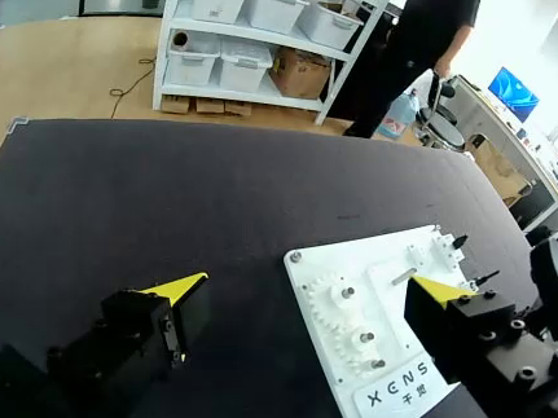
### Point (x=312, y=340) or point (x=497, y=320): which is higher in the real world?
It's point (x=497, y=320).

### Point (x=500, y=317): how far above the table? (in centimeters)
Its height is 22 cm.

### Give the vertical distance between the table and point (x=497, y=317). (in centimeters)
It's 22 cm up.

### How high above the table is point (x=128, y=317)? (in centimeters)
It's 17 cm up.

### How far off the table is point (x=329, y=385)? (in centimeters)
Its height is 0 cm.

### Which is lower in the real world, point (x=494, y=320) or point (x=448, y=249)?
It's point (x=448, y=249).

